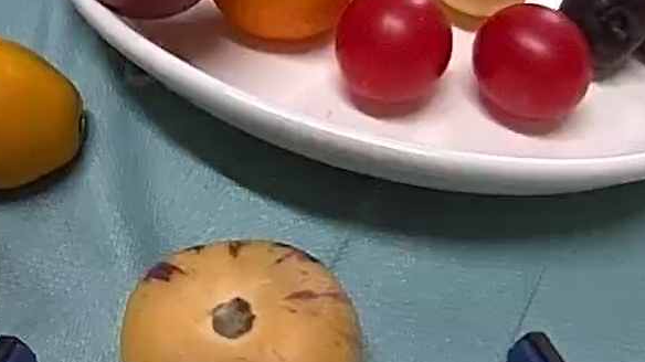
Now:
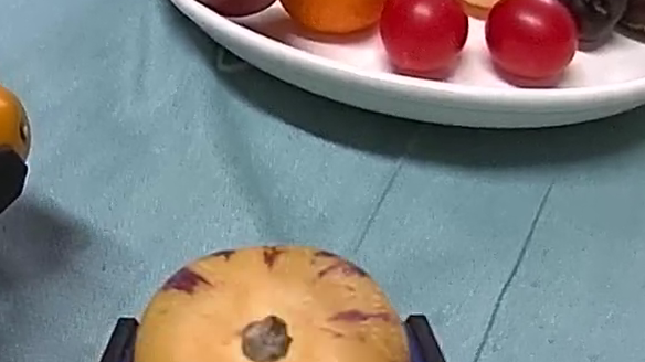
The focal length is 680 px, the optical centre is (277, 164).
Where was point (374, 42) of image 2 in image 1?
[329, 58]
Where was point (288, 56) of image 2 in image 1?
[203, 83]
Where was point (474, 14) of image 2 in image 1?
[462, 26]
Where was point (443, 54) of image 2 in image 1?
[416, 82]
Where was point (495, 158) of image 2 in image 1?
[473, 226]
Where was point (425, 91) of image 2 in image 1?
[382, 141]
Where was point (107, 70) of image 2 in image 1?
out of view
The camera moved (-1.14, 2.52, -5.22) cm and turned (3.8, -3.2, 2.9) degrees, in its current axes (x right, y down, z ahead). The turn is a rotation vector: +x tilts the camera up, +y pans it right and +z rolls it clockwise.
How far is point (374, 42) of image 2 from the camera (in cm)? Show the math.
In image 1: (329, 58)
Lens distortion: small
Corrected for the turn = (329, 58) rotated by (-3.8, 3.2, -2.9) degrees = (363, 100)
Disparity in y = 100 - 42 = 58 px
Pixels from centre = 100 - 164 = -64 px
Depth = (focal length * move down - pixels from centre * move ahead) / disparity = (680 * 2.52 - (-64) * (-5.22)) / 58 = (1713.6 - 334.08) / 58 = 1379.52 / 58 = 23.8 cm
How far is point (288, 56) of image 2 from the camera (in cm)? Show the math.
In image 1: (203, 83)
Lens distortion: small
Corrected for the turn = (203, 83) rotated by (-3.8, 3.2, -2.9) degrees = (239, 132)
Disparity in y = 132 - 56 = 76 px
Pixels from centre = 132 - 164 = -32 px
Depth = (focal length * move down - pixels from centre * move ahead) / disparity = (680 * 2.52 - (-32) * (-5.22)) / 76 = (1713.6 - 167.04) / 76 = 1546.56 / 76 = 20.3 cm
